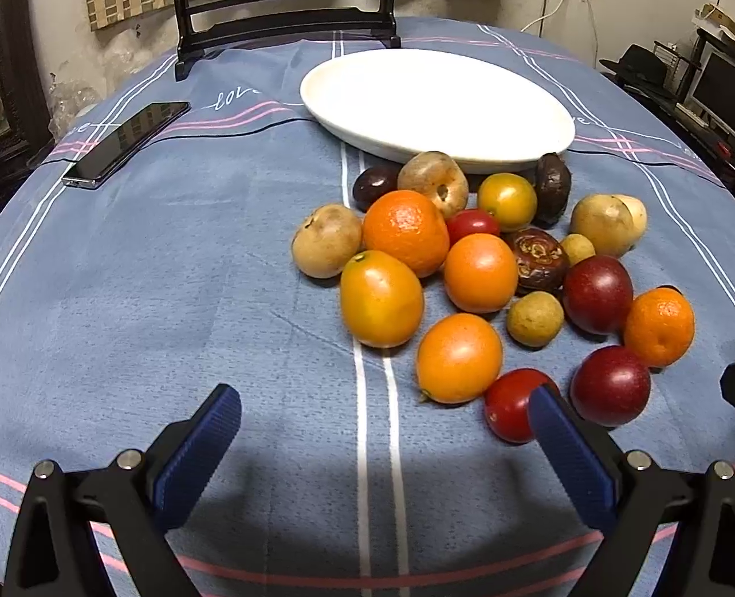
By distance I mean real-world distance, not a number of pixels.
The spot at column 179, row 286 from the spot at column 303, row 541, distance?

Approximately 147 mm.

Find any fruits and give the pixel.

column 475, row 271

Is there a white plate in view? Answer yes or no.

Yes.

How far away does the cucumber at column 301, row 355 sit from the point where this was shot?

Not in view.

